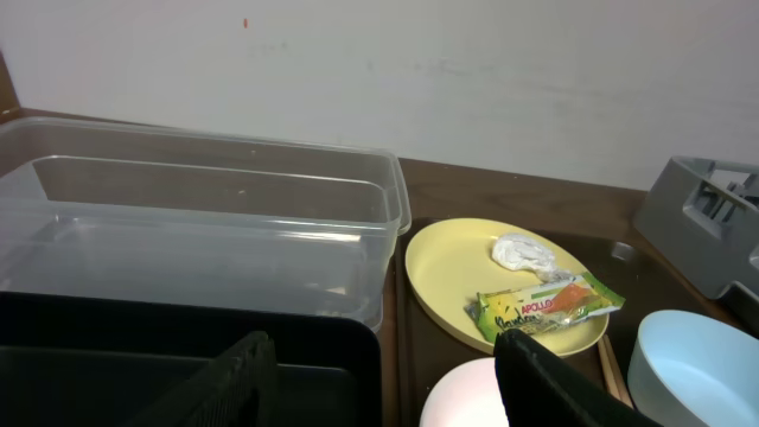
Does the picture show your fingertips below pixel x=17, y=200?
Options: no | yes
yes
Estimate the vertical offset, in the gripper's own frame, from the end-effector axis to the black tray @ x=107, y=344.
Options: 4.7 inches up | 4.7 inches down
4.7 inches down
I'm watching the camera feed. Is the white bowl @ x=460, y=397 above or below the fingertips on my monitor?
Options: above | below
below
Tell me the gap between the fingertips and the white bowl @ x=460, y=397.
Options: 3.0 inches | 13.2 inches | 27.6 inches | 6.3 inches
6.3 inches
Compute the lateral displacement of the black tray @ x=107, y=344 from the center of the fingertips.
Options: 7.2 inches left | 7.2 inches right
7.2 inches left
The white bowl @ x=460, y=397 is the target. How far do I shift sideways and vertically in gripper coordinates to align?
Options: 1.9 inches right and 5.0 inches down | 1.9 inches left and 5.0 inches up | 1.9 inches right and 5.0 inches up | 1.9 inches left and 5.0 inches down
1.9 inches right and 5.0 inches down
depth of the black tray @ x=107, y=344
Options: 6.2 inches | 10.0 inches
10.0 inches
